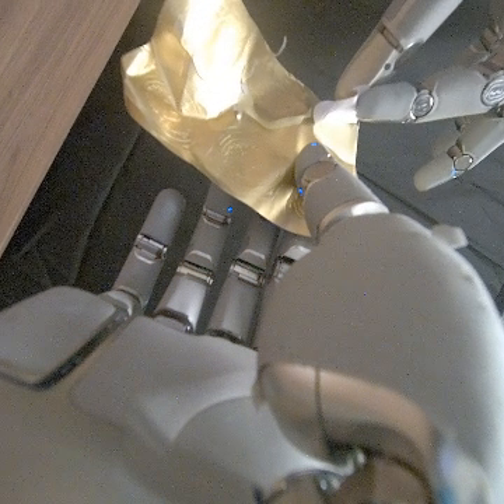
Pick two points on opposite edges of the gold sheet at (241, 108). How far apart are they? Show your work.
Actual size ≈ 5.6 cm
Edges: (198, 168), (277, 61)
Size in the image = √((277 - 198)² + (168 - 61)²) = 133 px
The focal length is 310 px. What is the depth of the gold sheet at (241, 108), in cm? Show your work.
Depth = focal length · actual size / size in the image = 310 · 5.6 / 133 = 13.1 cm
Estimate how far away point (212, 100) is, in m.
0.125
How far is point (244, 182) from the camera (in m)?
0.130
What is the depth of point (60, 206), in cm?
50.9
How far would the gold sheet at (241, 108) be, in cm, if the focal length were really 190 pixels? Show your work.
Depth = focal length · actual size / size in the image = 190 · 5.6 / 133 = 8.0 cm
